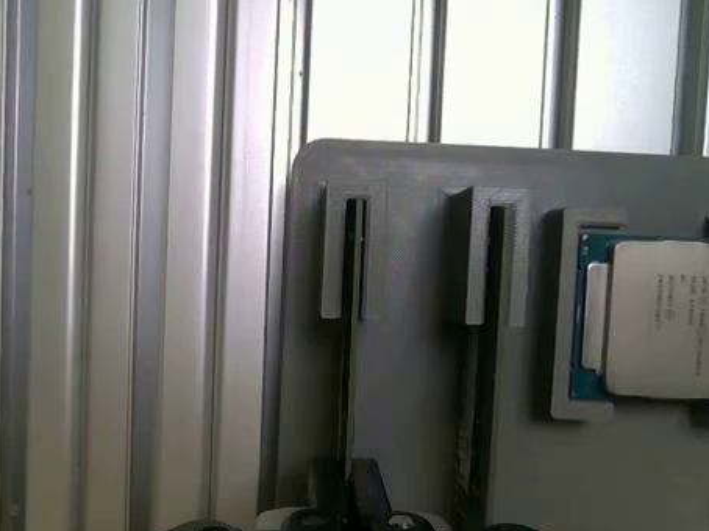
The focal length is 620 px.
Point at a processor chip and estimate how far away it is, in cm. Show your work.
Location: (678, 302)
Opposite edges: (671, 398), (683, 240)
Size in pixels = sqrt((683 - 671)**2 + (398 - 240)**2) = 158 px
Real size ~ 4.2 cm
Depth = focal length * real size / size in pixels = 620 * 4.2 / 158 = 16.5 cm
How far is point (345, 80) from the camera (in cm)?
18.0
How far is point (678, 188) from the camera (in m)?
0.17
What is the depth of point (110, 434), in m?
0.18
